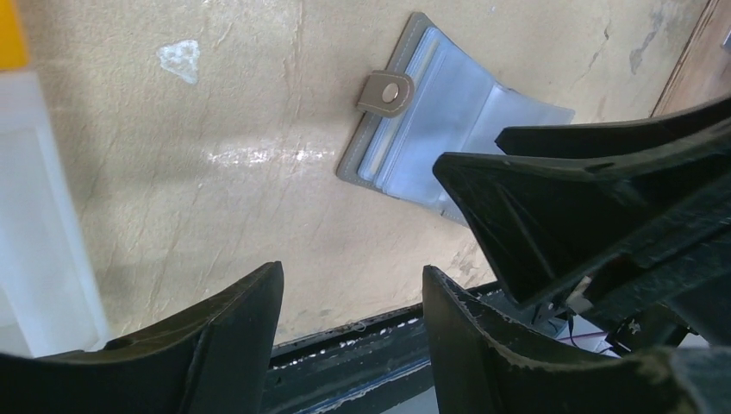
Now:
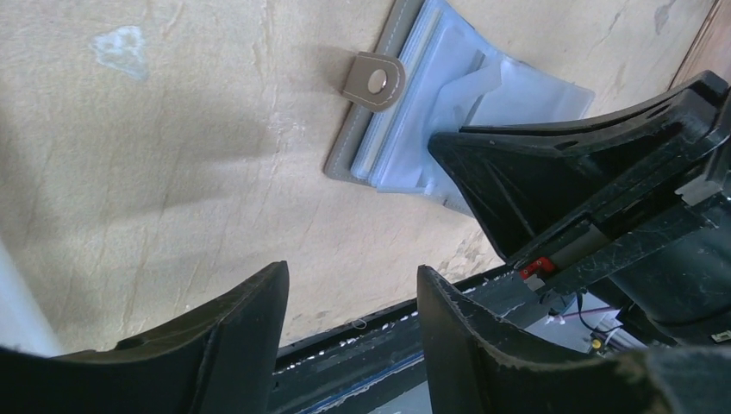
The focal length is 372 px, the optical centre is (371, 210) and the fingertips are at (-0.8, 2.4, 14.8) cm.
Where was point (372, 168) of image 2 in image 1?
[378, 173]
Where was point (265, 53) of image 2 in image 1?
[293, 68]
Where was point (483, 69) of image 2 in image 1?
[477, 93]
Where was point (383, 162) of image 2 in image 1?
[387, 169]
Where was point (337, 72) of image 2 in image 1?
[352, 88]
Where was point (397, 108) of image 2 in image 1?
[401, 120]
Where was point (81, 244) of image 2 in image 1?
[126, 222]
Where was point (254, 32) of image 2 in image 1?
[286, 50]
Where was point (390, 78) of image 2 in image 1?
[401, 90]
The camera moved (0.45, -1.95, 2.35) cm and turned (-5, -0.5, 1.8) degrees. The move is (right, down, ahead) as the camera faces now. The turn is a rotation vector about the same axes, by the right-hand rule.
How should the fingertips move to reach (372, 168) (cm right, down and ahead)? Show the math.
Match in image 1: (378, 173)
Lens distortion: small
Without the rotation = (378, 173) rotated by (5, 0.5, -1.8) degrees = (380, 140)
Parallax in y = 140 − 168 = -28 px
Pixels from centre = 140 − 210 = -70 px
Depth = (focal length × move down − pixels from centre × move ahead) ÷ parallax = (372 × (-1.95) − (-70) × 2.35) ÷ (-28) = (-725.4 − (-164.5)) ÷ (-28) = -560.9 ÷ (-28) = 20.0 cm
Right of the camera = (x − centre x) × depth ÷ focal length = (372 − 371) × 20.0 ÷ 372 = 0.1 cm
Down from the camera = (y − centre y) × depth ÷ focal length = (168 − 210) × 20.0 ÷ 372 = -2.3 cm
From the fingertips = (right, down, depth) − fingertips = (0.1, -2.3, 20.0) − (-0.8, 2.4, 14.8) = (0.9, -4.7, 5.2) cm
Between the fingers? no
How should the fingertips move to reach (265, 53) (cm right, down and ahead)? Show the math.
Match in image 1: (293, 68)
Lens distortion: small
Without the rotation = (293, 68) rotated by (5, 0.5, -1.8) degrees = (288, 32)
Parallax in x = 288 − 265 = 23 px
Pixels from centre = 288 − 371 = -83 px
Depth = (focal length × move right − pixels from centre × move ahead) ÷ parallax = (372 × 0.45 − (-83) × 2.35) ÷ 23 = (167.4 − (-195.05)) ÷ 23 = 362.45 ÷ 23 = 15.8 cm
Right of the camera = (x − centre x) × depth ÷ focal length = (265 − 371) × 15.8 ÷ 372 = -4.5 cm
Down from the camera = (y − centre y) × depth ÷ focal length = (53 − 210) × 15.8 ÷ 372 = -6.7 cm
From the fingertips = (right, down, depth) − fingertips = (-4.5, -6.7, 15.8) − (-0.8, 2.4, 14.8) = (-3.7, -9.1, 1.0) cm
Between the fingers? no
